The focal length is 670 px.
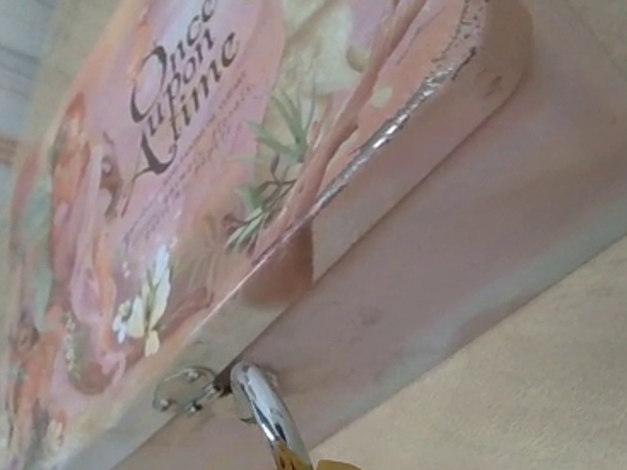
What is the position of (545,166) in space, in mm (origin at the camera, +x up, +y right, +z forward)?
(15, 50, 145)

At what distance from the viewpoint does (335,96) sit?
143mm

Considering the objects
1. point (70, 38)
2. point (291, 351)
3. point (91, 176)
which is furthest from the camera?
point (70, 38)

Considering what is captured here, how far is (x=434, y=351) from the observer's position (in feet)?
0.663

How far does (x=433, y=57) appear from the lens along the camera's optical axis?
0.400 ft

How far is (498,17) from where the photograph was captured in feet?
0.390

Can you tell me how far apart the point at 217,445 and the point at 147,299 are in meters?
0.057

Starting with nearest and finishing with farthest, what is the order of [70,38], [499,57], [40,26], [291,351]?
1. [499,57]
2. [291,351]
3. [70,38]
4. [40,26]

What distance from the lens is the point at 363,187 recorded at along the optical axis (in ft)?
0.445

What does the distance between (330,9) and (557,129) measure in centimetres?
5.7

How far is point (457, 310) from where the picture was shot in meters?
0.184

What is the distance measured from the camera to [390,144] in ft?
0.422

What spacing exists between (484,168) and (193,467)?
148 mm

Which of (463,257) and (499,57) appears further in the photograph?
(463,257)

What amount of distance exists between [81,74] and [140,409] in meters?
0.174

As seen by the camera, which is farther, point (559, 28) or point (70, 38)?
point (70, 38)

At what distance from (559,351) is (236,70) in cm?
11.6

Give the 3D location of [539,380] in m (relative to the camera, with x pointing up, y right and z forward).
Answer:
(-0.040, 0.062, 0.184)

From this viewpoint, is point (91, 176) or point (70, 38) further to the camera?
point (70, 38)

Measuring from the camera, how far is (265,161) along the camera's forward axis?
159 mm

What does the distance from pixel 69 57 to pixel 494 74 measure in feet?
2.016

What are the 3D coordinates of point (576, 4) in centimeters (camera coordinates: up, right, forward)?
(7.1, 8.1, 20.9)

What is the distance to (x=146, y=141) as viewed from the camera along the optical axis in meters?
0.224
